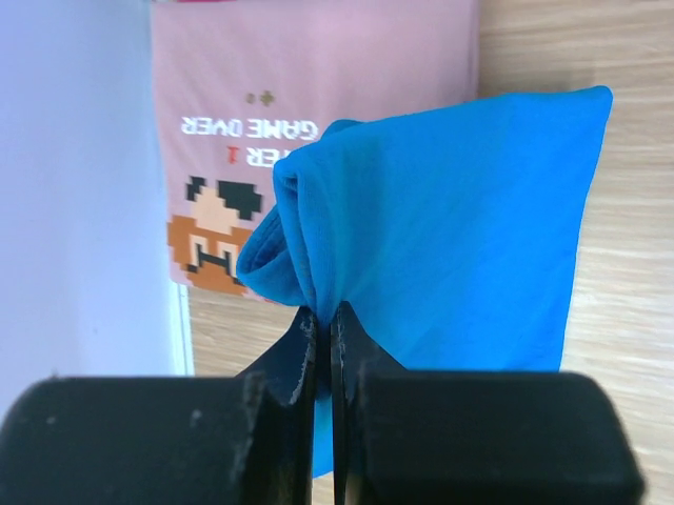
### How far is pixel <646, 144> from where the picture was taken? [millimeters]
approx. 253 mm

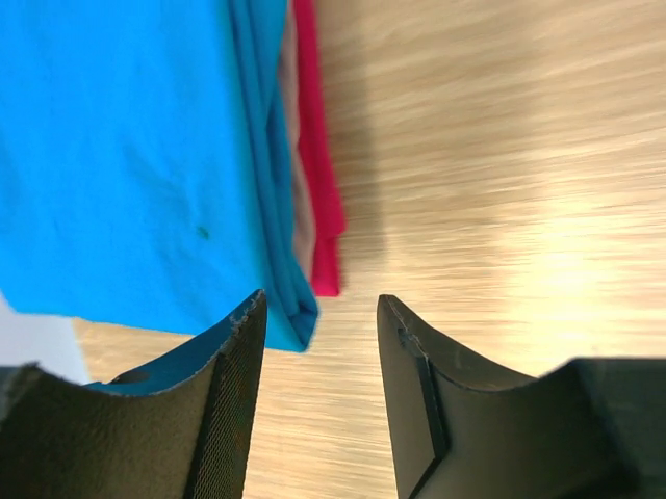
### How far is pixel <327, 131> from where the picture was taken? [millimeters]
approx. 208 mm

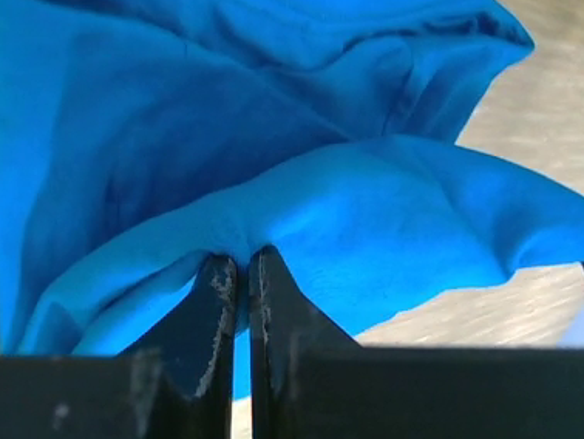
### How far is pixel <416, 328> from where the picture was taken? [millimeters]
approx. 473 mm

